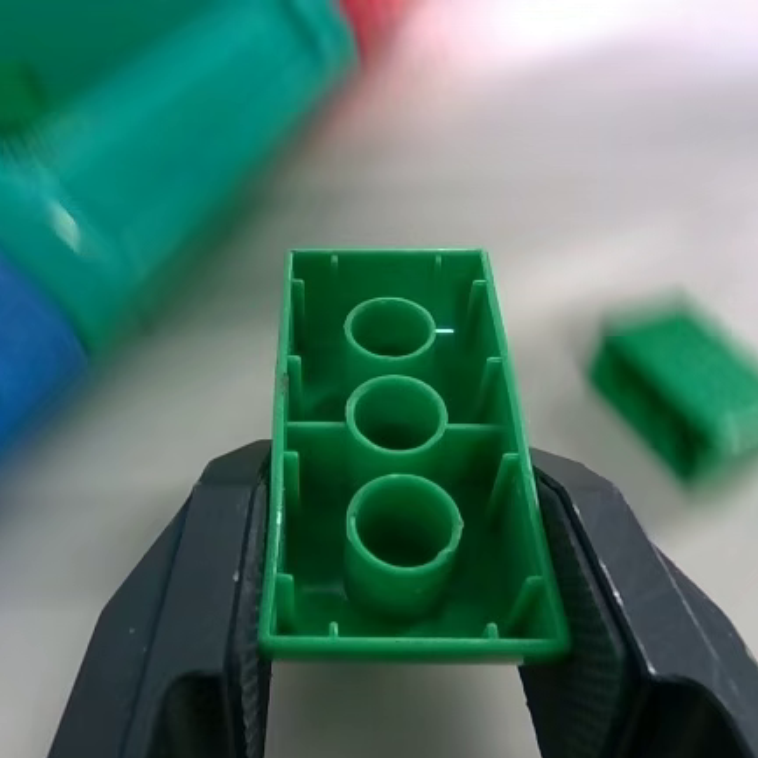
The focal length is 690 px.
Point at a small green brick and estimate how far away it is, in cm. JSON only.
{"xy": [699, 398], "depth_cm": 12.2}
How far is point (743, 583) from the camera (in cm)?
11.1
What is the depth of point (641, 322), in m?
0.137
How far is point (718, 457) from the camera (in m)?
0.120
